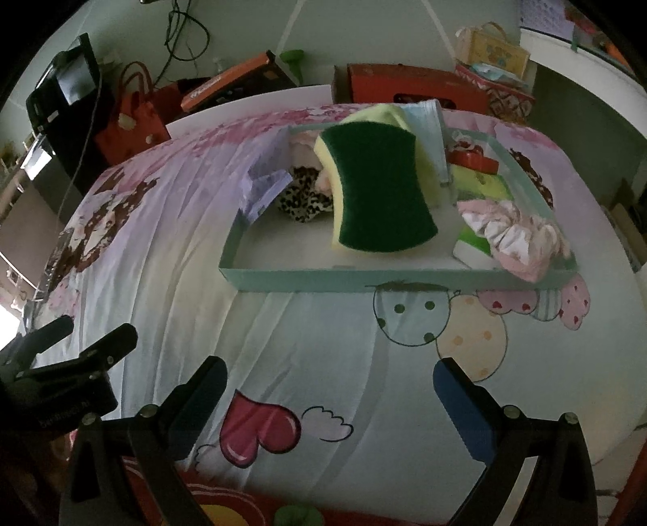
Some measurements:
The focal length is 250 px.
### in the picture how much farther away the surface at (192,116) is than the surface at (506,342)
approximately 271mm

### How far off is the tray at pixel (364,279) from the surface at (224,303)?
approximately 108mm

### distance camera the tray at pixel (364,279)
approximately 161mm

### What depth would a depth sensor at the camera report for the surface at (267,111)?
approximately 416mm

### Please compute the straight-line distance between the surface at (267,111) and the surface at (178,274).
approximately 412mm

